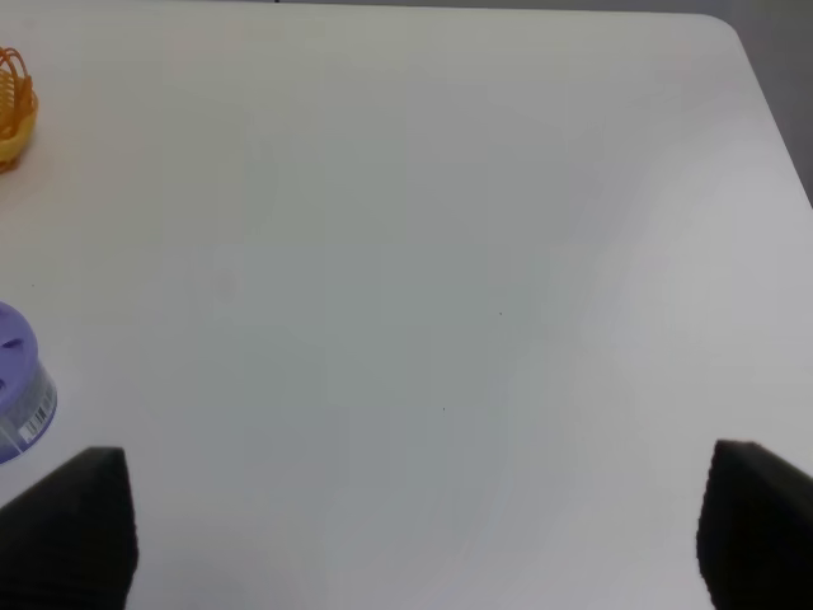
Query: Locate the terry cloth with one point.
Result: no terry cloth in view
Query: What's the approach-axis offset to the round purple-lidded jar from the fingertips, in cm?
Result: ~22.0 centimetres
